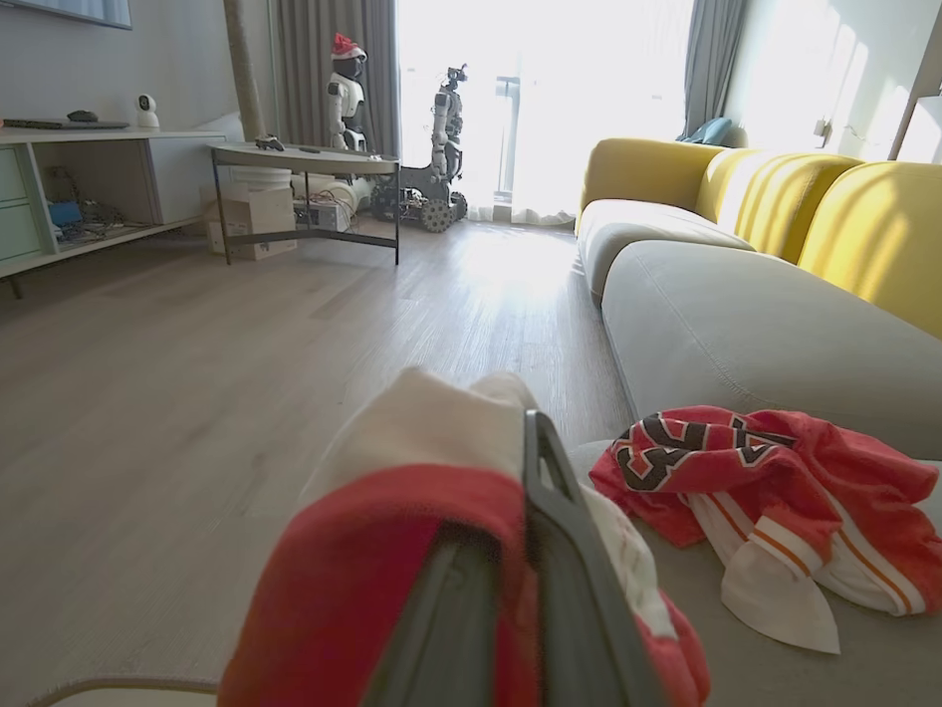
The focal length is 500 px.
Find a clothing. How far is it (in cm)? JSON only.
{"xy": [765, 481], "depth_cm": 31.1}
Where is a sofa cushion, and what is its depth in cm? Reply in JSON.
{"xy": [742, 337], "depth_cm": 81.2}
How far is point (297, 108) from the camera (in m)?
3.454
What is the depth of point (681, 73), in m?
3.492
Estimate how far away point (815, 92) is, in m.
2.283
